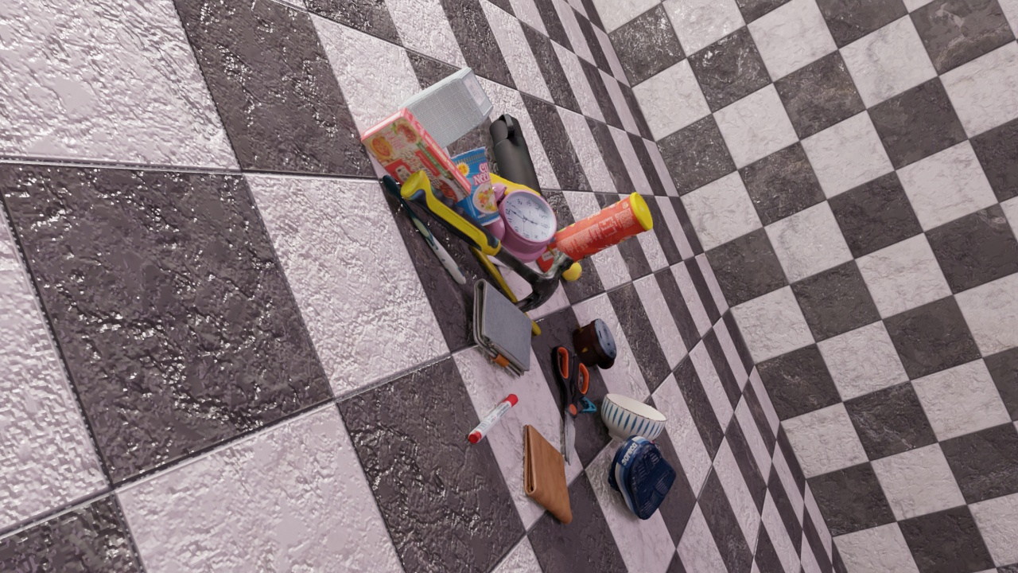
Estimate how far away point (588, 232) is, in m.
1.286
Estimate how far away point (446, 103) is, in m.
1.077
